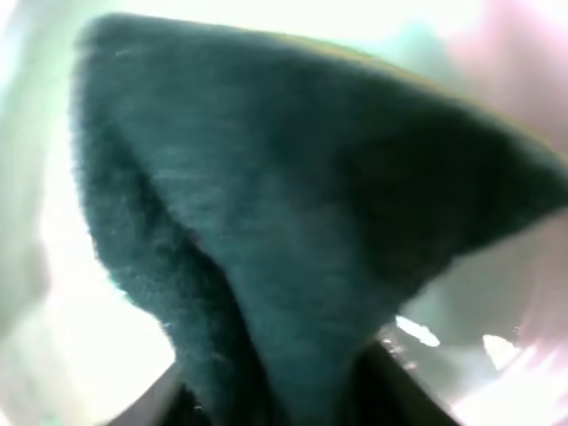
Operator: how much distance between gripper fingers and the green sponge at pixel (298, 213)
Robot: Approximately 1.6 inches.
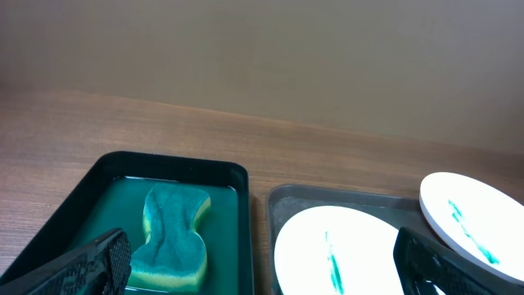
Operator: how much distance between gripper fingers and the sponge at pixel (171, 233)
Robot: Approximately 7.6 inches.
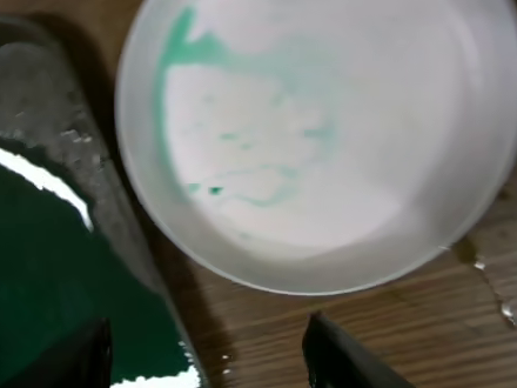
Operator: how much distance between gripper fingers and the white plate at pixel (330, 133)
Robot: Approximately 5.6 inches.
